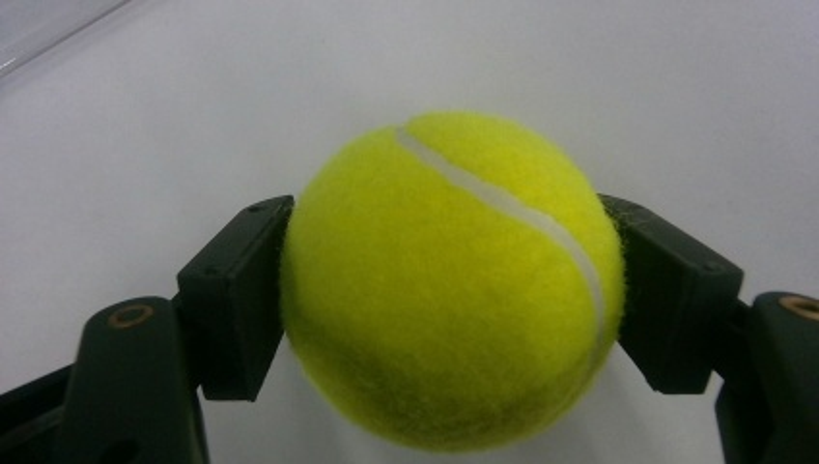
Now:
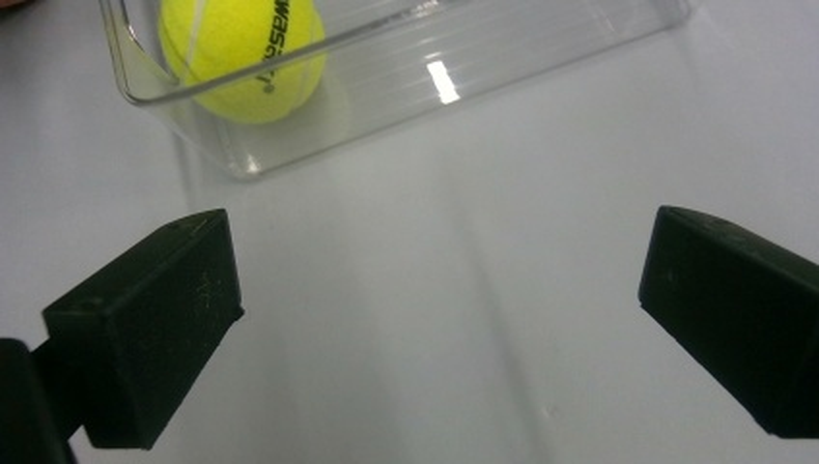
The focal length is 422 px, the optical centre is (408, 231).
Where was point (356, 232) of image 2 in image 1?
[70, 210]
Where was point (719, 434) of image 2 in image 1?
[618, 415]
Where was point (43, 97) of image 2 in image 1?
out of view
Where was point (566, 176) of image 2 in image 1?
[369, 65]
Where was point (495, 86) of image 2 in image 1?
out of view
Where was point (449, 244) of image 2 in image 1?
[204, 203]
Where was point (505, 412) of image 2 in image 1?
[311, 436]
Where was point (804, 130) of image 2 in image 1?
out of view
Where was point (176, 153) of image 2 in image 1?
out of view
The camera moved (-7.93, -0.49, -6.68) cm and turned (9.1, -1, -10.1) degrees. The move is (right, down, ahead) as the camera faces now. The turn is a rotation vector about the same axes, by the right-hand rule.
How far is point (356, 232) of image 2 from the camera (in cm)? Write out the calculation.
Same point in image 1: (70, 210)
Lens distortion: small
Without the rotation = (70, 210) rotated by (-9.1, 1, 10.1) degrees = (87, 219)
Shift in x = 87 - 356 = -269 px
Pixels from centre = 87 - 408 = -321 px
Depth = (focal length * move right - pixels from centre * move ahead) / shift = (422 * (-7.93) - (-321) * (-6.68)) / (-269) = (-3346.46 - 2144.28) / (-269) = -5490.74 / (-269) = 20.4 cm
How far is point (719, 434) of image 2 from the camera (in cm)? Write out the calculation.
Same point in image 1: (618, 415)
Lens distortion: small
Without the rotation = (618, 415) rotated by (-9.1, 1, 10.1) degrees = (602, 543)
Shift in x = 602 - 719 = -117 px
Pixels from centre = 602 - 408 = 194 px
Depth = (focal length * move right - pixels from centre * move ahead) / shift = (422 * (-7.93) - 194 * (-6.68)) / (-117) = (-3346.46 - (-1295.92)) / (-117) = -2050.54 / (-117) = 17.5 cm
